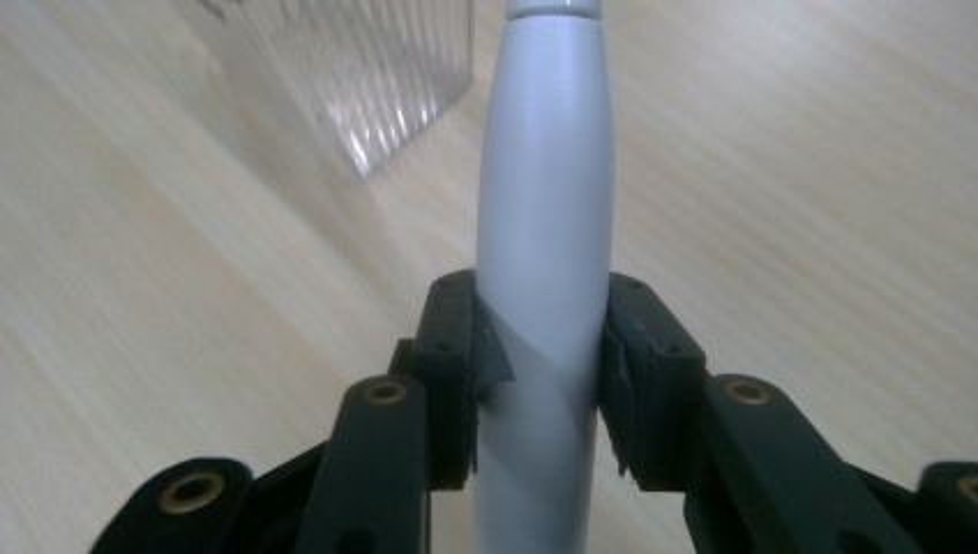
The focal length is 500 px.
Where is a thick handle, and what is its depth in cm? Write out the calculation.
Location: (543, 278)
Edges: (475, 274), (607, 279)
Span in the image = √((607 - 475)² + (279 - 274)²) = 132 px
Actual span ≈ 2.3 cm
Depth = focal length × actual span / span in the image = 500 × 2.3 / 132 = 8.7 cm
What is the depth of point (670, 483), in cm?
7.6
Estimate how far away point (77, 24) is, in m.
0.26
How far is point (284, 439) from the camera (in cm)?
19.6
